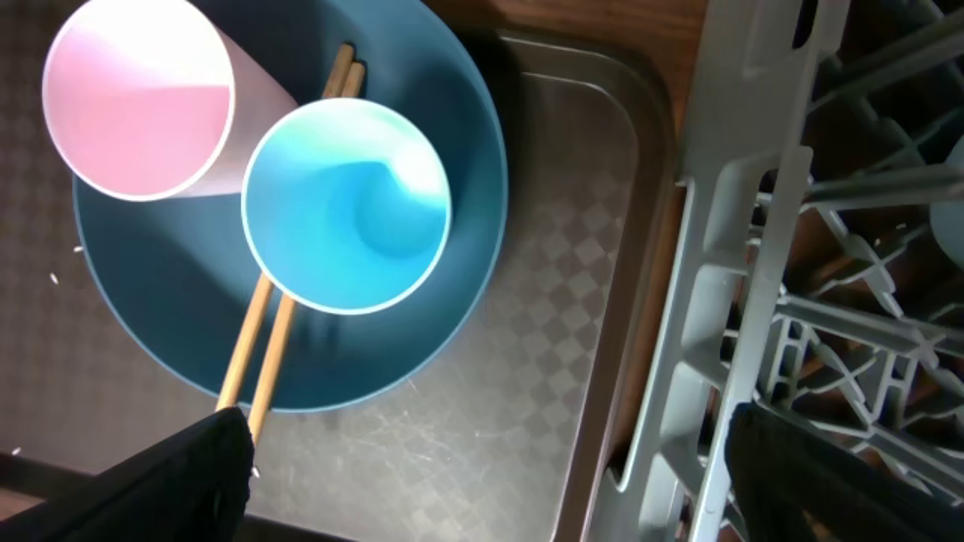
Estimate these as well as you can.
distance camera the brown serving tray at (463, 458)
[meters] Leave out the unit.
0.268
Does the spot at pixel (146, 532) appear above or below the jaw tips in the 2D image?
below
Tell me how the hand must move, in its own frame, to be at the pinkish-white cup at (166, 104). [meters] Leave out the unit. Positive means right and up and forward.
[-0.145, 0.047, 0.162]
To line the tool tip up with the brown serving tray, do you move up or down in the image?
down
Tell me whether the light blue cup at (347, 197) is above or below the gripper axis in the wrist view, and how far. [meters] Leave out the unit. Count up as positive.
0.001
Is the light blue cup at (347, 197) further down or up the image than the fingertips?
up
